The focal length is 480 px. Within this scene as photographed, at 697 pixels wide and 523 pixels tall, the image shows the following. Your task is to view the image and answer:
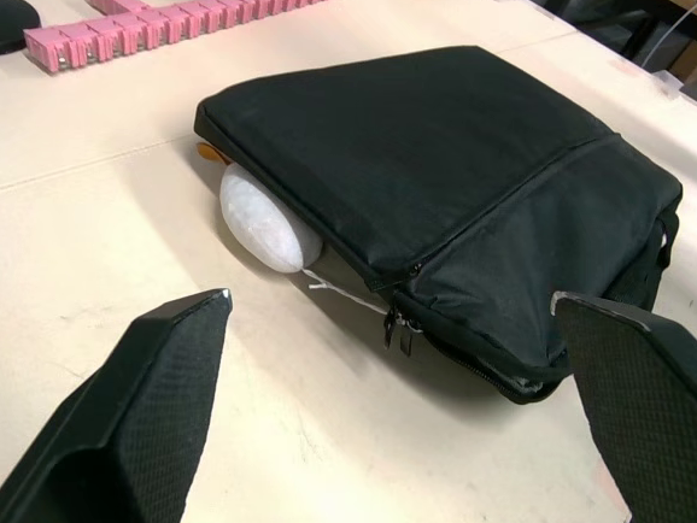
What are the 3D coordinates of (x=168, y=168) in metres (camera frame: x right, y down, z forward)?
(-0.131, -0.068, 0.341)

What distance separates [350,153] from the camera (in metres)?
0.305

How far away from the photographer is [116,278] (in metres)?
0.271

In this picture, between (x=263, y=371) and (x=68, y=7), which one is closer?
(x=263, y=371)

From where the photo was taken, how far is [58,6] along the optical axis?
0.446m

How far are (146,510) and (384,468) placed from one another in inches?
7.35

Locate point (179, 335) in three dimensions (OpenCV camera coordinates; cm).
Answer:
(-2.7, 1.2, 7.5)

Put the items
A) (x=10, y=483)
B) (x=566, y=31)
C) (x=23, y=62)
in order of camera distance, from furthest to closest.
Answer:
(x=566, y=31)
(x=23, y=62)
(x=10, y=483)

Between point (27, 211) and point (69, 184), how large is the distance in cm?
3.3

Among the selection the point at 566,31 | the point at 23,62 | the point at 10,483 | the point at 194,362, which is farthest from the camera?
the point at 566,31

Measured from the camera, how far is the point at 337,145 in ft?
1.009

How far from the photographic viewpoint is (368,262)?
0.826 feet

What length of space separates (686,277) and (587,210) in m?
0.138

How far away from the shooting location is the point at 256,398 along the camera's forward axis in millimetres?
242

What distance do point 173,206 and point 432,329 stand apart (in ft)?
0.623

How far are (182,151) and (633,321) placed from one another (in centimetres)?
34.1

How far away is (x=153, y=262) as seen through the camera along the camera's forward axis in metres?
0.283

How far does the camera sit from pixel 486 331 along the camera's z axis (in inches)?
9.23

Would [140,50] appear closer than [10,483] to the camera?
No

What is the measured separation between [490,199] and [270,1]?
382 mm

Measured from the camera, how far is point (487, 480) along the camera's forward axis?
0.238 m

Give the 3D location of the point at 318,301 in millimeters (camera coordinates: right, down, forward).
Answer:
(-18, 24, 286)

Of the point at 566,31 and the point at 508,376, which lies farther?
the point at 566,31
